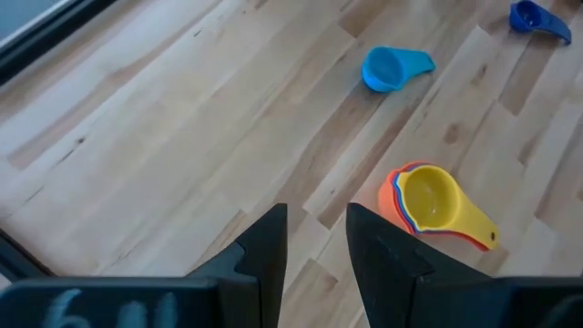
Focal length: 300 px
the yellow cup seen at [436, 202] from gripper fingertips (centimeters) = 29
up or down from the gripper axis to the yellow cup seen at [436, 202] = down
